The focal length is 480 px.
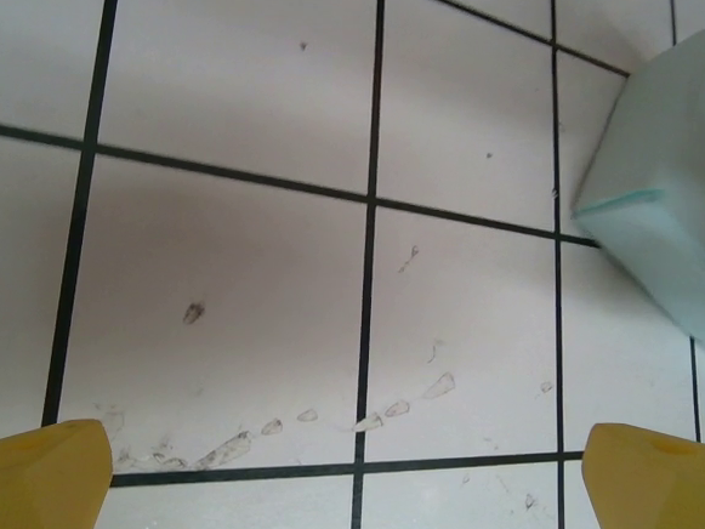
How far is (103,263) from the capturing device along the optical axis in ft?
0.476

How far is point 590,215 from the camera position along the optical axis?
0.226 metres

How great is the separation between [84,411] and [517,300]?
0.565ft

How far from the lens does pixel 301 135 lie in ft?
0.589

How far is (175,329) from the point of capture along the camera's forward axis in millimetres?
151

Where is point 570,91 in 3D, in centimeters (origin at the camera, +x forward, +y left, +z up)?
(24.8, -11.2, 8.8)

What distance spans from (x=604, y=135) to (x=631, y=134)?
0.072 feet

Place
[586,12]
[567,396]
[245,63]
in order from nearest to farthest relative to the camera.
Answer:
1. [245,63]
2. [567,396]
3. [586,12]

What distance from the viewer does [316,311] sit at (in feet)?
0.567

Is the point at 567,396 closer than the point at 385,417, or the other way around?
the point at 385,417

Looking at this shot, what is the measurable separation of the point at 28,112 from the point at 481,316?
7.01 inches

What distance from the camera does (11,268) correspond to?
0.441 ft

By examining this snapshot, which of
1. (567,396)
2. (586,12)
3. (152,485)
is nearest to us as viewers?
(152,485)

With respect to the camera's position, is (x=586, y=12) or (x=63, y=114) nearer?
(x=63, y=114)

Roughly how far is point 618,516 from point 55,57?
188mm

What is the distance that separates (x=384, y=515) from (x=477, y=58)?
7.80 inches

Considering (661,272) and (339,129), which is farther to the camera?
(661,272)

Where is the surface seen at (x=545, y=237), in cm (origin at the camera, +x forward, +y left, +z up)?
(22.7, -9.0, 1.3)

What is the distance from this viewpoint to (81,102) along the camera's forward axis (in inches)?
5.84

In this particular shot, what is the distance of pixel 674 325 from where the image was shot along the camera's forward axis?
259mm

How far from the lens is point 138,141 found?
15.4cm

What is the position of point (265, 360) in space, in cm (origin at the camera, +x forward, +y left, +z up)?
(16.2, 3.0, -3.3)

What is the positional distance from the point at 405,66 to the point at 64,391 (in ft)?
0.575
